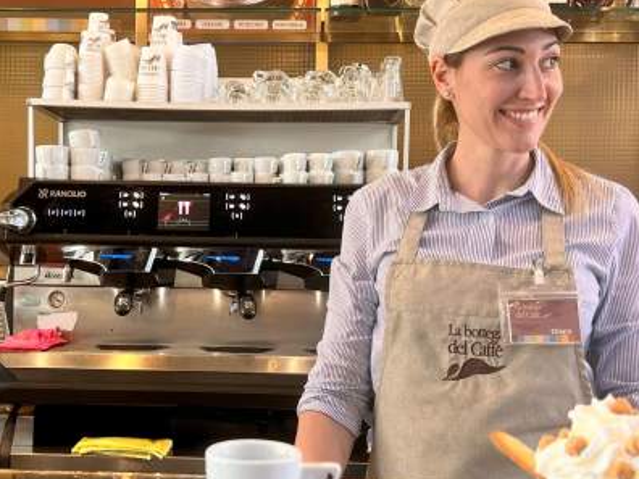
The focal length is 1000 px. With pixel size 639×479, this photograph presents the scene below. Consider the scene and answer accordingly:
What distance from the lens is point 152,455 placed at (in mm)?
2825

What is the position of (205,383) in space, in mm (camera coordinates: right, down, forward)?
(-329, 414, 2877)

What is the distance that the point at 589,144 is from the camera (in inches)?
154

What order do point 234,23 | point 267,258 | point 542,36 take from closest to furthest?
1. point 542,36
2. point 267,258
3. point 234,23

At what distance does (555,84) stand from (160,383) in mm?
1537

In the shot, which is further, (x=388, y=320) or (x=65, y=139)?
(x=65, y=139)

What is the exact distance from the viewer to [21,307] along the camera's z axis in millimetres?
3201

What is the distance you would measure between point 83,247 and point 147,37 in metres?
1.08

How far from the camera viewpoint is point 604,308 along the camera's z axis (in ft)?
6.26

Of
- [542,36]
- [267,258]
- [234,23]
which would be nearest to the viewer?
[542,36]

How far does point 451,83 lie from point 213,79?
166 centimetres

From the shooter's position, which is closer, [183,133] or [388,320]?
[388,320]

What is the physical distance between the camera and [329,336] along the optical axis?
198cm

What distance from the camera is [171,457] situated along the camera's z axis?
2875mm

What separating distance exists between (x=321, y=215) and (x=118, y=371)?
0.78 metres

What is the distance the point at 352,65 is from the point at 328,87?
25 cm

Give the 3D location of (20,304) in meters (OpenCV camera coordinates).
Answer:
(-0.97, 0.21, 3.20)

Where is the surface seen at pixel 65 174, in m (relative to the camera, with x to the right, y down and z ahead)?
(-0.83, -0.21, 3.22)

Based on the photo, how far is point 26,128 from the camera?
12.8 ft

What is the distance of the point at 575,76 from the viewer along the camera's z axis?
3897 millimetres

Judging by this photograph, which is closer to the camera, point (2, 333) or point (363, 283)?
point (363, 283)

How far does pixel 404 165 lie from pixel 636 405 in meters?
1.68

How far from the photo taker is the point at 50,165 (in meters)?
3.20
